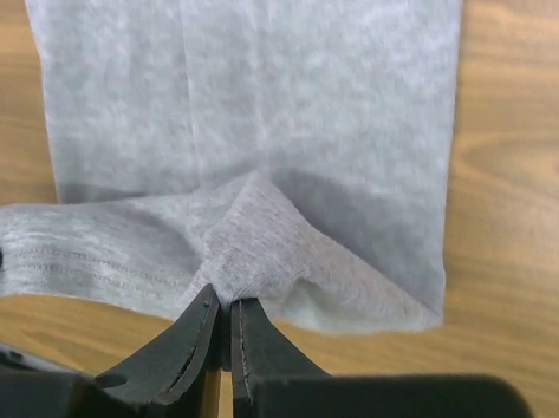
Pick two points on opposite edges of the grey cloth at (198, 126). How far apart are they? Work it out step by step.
True span ≈ 19.8 cm
Opposite edges: (46, 117), (450, 142)
Span in pixels = √((450 - 46)² + (142 - 117)²) = 405 px
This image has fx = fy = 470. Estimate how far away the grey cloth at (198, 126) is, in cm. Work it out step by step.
Depth = focal length × true span / span in pixels = 470 × 19.8 / 405 = 23.0 cm
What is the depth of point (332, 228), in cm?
21.6
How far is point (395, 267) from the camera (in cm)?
21.2
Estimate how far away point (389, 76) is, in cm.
18.6
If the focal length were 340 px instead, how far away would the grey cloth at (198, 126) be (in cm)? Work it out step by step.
Depth = focal length × true span / span in pixels = 340 × 19.8 / 405 = 16.6 cm
